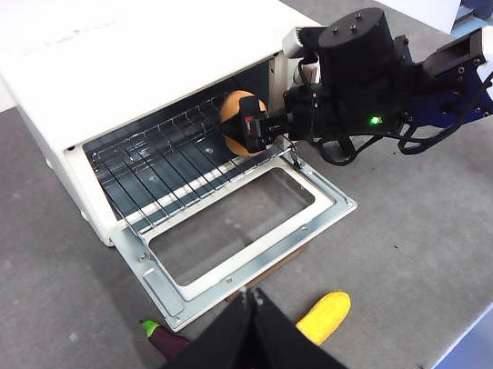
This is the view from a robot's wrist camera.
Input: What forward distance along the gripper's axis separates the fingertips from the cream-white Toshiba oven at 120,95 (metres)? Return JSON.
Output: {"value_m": 0.358}
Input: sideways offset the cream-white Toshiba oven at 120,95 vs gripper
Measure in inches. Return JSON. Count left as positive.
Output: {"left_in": 5.6}
